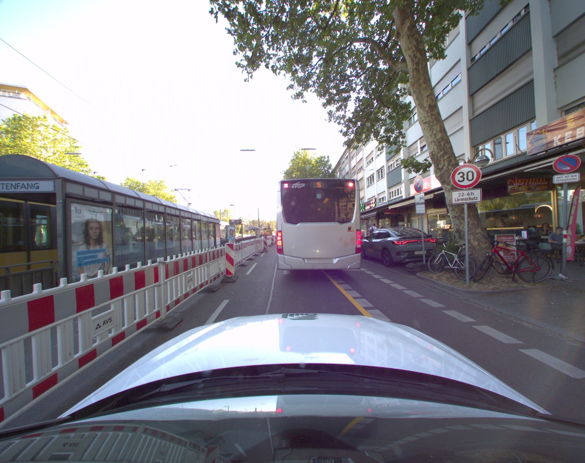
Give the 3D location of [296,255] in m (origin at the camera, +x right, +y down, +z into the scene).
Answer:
(0.01, 0.72, 6.39)

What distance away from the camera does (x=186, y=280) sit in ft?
14.7

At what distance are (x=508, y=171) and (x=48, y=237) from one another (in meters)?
15.3

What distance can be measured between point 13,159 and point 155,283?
4.39m

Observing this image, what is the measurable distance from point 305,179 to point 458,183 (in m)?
3.93

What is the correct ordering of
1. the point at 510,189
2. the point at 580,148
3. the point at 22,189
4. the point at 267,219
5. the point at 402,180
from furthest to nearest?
the point at 402,180, the point at 267,219, the point at 510,189, the point at 580,148, the point at 22,189

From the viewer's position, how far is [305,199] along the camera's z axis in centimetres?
641

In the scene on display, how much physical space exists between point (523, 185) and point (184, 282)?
39.5 feet

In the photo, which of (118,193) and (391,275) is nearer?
(118,193)

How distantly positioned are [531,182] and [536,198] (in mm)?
6995

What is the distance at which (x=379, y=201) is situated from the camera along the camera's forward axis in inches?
1034

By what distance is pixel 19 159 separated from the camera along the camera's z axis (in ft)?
14.8

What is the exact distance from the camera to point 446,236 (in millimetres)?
6645

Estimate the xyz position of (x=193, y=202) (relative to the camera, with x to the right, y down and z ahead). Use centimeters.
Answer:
(-2237, -593, 4758)

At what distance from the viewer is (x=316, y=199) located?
21.2 feet

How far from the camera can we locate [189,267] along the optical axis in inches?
185

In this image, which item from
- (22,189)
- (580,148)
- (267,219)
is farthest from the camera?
(267,219)

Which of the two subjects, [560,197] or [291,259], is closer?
[291,259]

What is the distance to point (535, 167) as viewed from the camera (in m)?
7.27

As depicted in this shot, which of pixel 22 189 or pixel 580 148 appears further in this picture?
pixel 580 148

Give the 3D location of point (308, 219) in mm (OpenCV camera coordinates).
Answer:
(359, -315, 6394)

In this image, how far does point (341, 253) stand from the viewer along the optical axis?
6.39 meters

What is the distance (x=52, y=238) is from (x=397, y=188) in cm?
2274
